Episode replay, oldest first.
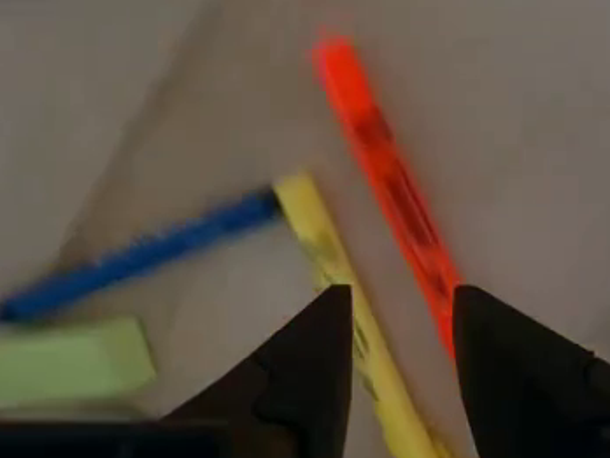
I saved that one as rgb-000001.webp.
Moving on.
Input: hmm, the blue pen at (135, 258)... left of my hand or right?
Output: Left
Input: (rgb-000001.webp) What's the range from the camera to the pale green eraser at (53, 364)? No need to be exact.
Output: 15 cm
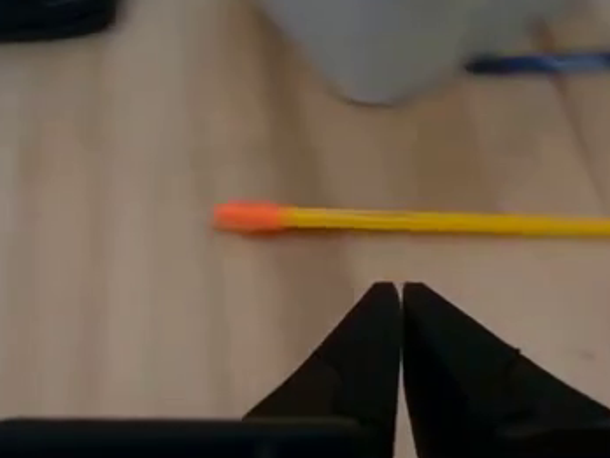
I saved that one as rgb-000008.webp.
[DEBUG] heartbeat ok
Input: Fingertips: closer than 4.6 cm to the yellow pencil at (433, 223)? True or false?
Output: False
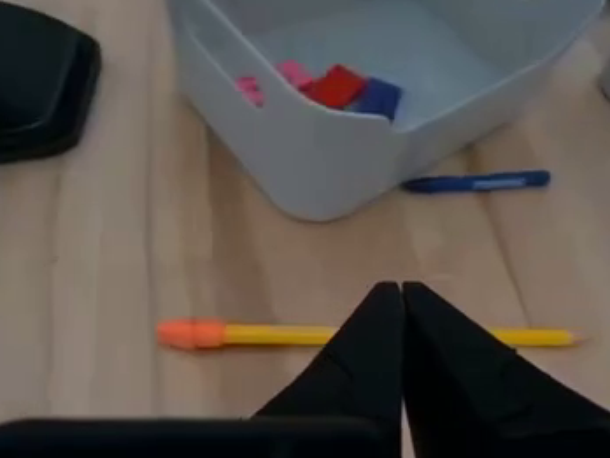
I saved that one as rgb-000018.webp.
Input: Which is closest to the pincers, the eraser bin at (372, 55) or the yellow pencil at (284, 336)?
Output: The yellow pencil
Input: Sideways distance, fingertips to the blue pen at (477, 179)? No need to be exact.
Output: 5 cm right
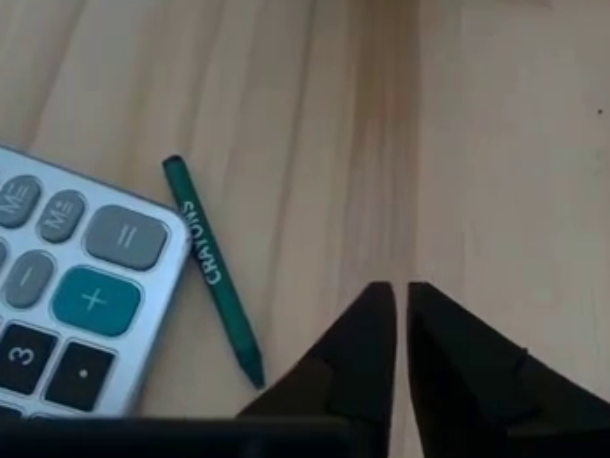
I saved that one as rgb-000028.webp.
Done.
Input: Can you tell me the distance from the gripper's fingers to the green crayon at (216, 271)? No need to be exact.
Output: 10 cm
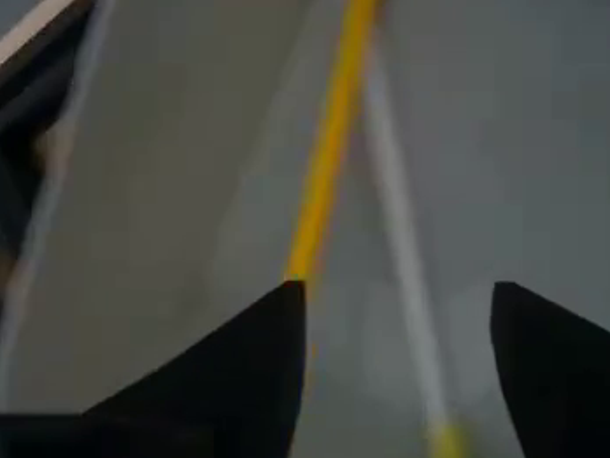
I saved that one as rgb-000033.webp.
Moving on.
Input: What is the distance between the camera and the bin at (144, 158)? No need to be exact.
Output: 16 cm
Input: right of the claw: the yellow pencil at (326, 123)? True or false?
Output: False
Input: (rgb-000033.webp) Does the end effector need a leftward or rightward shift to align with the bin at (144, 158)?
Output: Left
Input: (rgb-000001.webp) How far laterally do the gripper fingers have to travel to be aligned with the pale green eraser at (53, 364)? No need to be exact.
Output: 9 cm left
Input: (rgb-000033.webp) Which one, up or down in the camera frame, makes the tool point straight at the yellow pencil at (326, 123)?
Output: Up
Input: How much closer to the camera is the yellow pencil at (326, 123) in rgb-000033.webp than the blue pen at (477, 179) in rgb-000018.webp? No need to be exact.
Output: 12 cm
